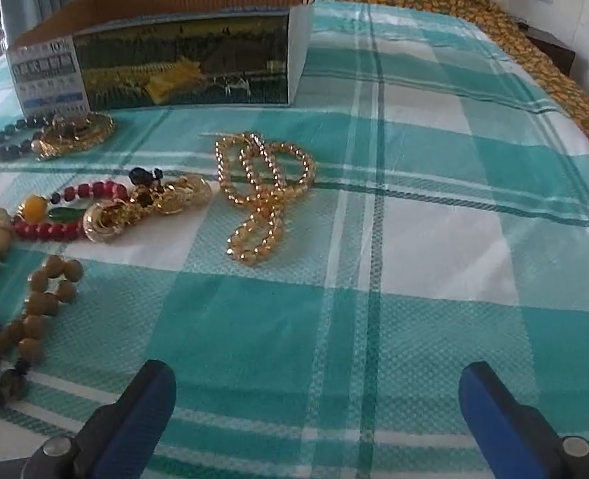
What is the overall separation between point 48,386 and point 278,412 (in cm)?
10.5

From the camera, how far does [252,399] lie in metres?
0.149

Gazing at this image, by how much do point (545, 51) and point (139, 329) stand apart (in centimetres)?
261.1

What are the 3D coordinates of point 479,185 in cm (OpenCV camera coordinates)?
(12.7, -3.8, 25.1)

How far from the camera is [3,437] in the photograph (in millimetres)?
124

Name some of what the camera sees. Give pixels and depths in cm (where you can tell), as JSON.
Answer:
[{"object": "gold bead necklace", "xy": [261, 187]}, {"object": "teal plaid bedspread", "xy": [387, 258], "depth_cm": 20.3}]

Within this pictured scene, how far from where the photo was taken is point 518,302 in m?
0.181

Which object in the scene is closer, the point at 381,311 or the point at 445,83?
the point at 381,311

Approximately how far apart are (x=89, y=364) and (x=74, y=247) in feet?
0.263

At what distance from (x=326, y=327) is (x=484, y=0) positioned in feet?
7.801

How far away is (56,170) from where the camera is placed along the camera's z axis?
26.1cm

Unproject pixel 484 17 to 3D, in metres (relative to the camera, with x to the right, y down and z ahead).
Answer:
(1.000, -1.207, 1.711)

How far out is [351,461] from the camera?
5.11 inches

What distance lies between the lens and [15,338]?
155 mm

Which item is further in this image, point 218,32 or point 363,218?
point 218,32

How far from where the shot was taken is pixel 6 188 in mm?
248

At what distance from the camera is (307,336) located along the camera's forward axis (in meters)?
0.170

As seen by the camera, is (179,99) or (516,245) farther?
(179,99)
